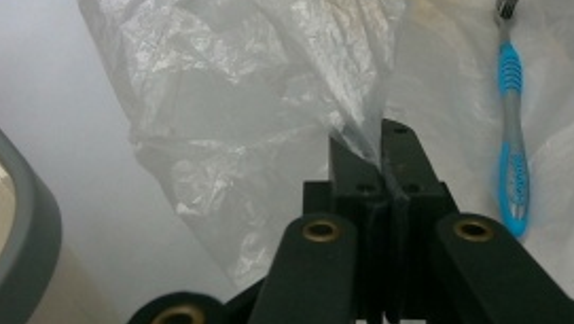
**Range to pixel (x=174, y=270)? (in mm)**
204

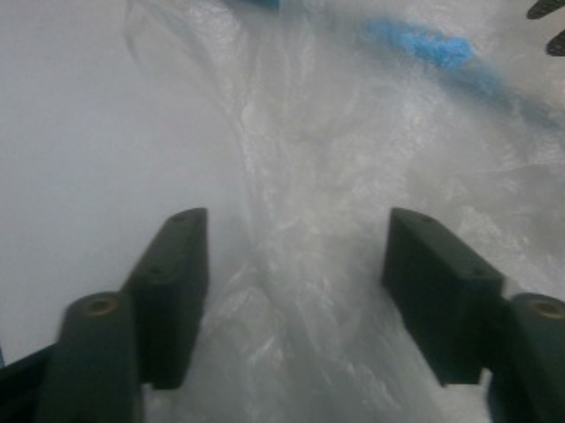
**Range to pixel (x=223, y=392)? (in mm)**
85

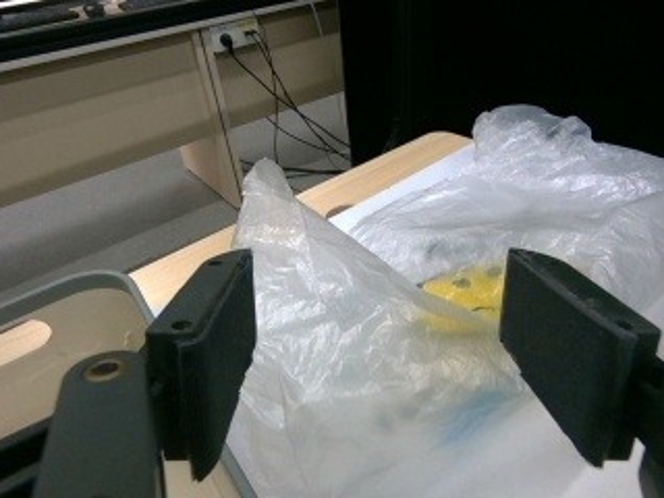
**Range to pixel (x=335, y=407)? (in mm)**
206

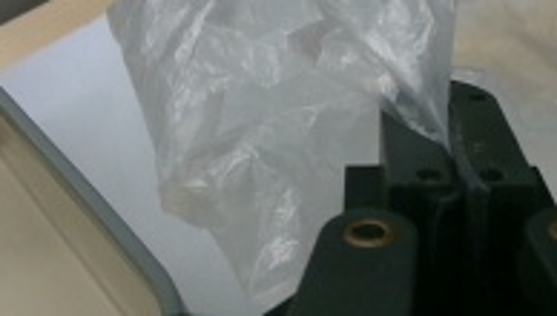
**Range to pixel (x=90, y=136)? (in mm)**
350

